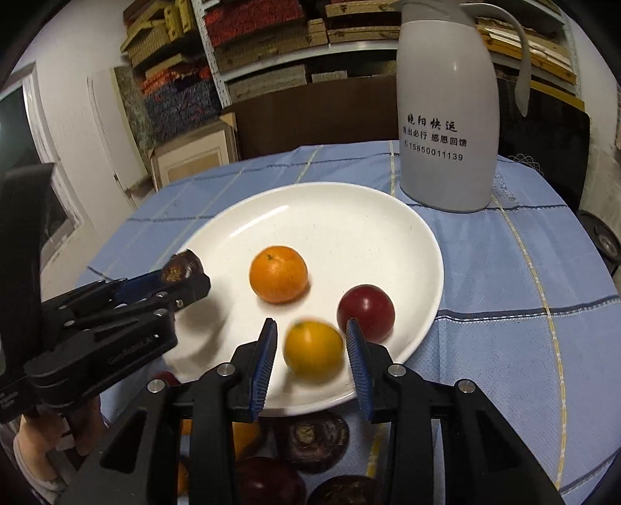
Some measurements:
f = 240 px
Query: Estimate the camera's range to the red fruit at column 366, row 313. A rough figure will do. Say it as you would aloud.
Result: Fourteen centimetres.
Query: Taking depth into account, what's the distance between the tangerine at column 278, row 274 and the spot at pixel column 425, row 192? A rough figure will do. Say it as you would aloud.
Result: Twenty-one centimetres.
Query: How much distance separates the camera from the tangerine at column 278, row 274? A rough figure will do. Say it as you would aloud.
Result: Eighteen centimetres.
